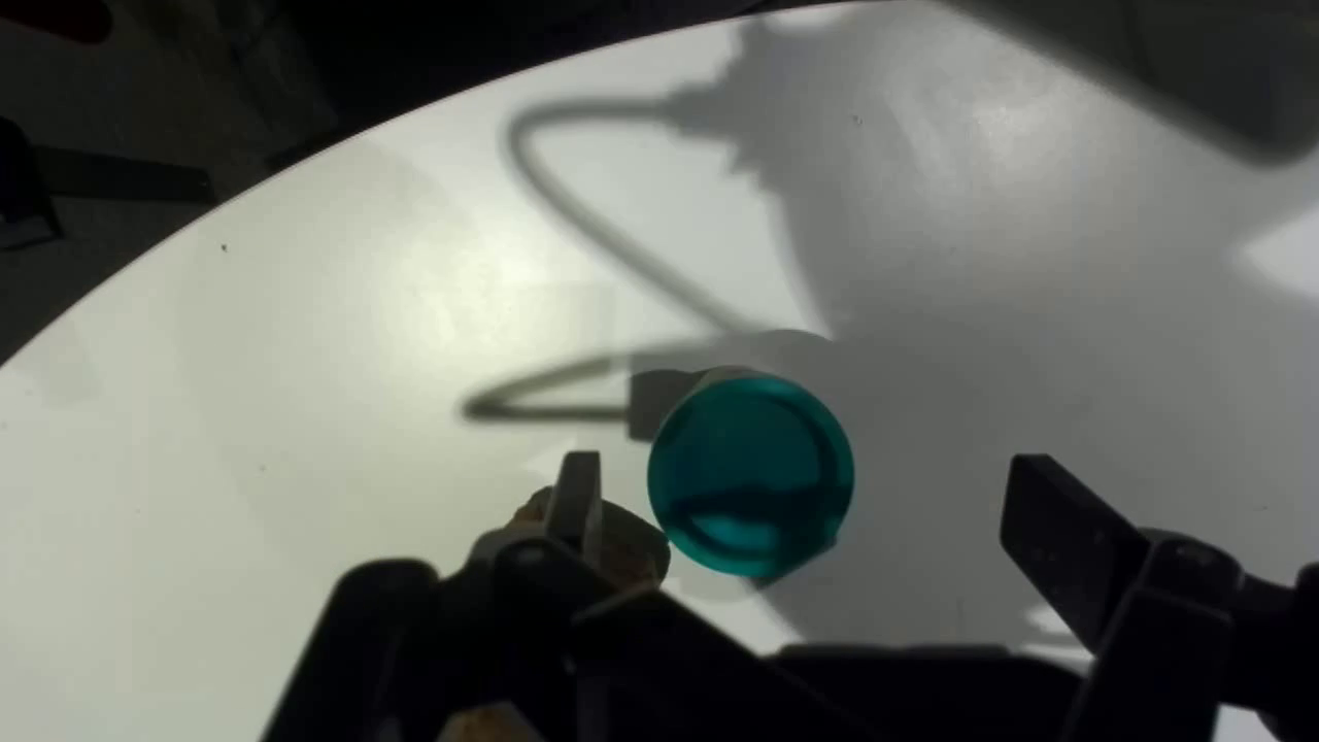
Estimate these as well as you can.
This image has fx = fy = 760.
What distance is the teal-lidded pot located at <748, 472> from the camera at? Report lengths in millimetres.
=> Approximately 187 millimetres.
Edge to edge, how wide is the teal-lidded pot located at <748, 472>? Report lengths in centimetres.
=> The teal-lidded pot located at <748, 472>: about 5.0 centimetres.
